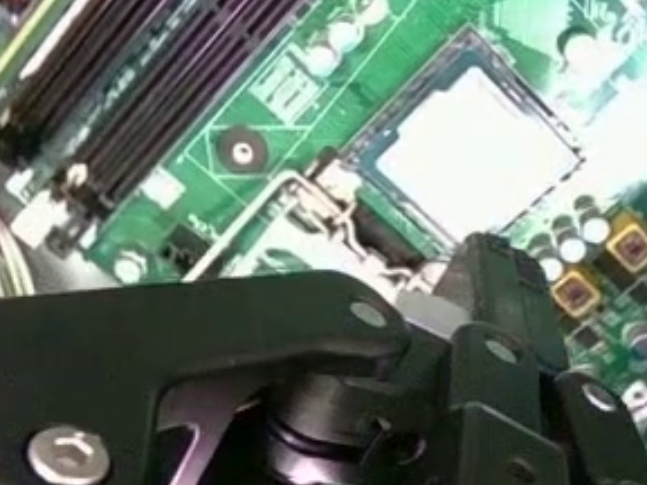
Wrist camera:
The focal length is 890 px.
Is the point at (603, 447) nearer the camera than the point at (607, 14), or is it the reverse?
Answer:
the point at (603, 447)
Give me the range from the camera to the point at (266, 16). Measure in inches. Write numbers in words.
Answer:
eight inches
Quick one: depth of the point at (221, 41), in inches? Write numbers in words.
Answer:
eight inches
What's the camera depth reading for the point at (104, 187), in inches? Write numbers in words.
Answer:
nine inches
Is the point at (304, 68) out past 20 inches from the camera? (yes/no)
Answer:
no
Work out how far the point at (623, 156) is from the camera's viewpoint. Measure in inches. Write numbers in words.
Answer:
eight inches
